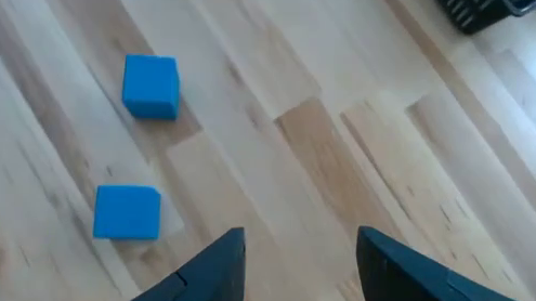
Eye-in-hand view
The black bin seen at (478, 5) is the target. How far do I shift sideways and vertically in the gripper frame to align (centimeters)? Move 14.1 cm to the right and 8.7 cm up.
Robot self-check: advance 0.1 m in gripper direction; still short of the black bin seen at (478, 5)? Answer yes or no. Yes
